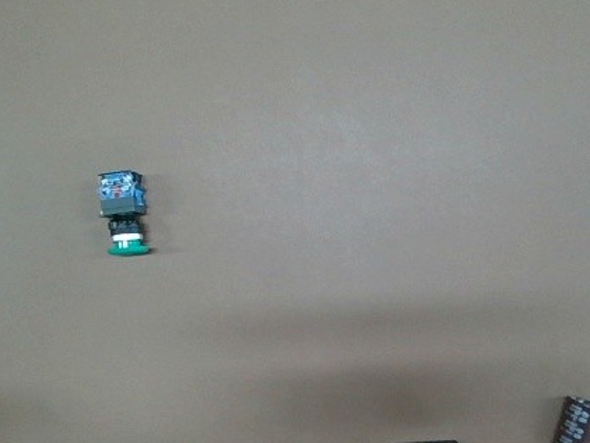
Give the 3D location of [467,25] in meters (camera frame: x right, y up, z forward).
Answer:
(0.166, 0.187, 0.522)

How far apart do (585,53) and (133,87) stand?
43.8 centimetres

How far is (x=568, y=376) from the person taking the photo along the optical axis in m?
0.51

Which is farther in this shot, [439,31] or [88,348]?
[88,348]

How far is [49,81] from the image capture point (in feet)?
1.85

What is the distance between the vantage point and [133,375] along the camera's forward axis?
1.820 feet

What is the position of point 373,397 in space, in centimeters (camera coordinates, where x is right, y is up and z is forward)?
(8.0, -17.8, 53.0)

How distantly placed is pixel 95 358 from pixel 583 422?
0.49 m

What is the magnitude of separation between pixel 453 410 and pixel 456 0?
40.0 centimetres

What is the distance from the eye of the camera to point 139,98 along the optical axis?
0.56m

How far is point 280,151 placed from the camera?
1.772 feet

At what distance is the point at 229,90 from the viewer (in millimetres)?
546

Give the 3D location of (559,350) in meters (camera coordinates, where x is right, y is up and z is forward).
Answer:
(0.263, -0.127, 0.510)

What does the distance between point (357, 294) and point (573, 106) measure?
0.28m

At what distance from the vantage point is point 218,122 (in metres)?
0.55

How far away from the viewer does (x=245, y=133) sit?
54.4cm

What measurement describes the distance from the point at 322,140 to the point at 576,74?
0.25 m

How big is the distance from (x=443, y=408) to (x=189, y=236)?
0.31 meters

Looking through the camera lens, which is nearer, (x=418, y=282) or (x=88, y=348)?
(x=418, y=282)

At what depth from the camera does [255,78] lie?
0.54 meters

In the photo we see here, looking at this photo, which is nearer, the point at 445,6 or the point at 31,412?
the point at 445,6
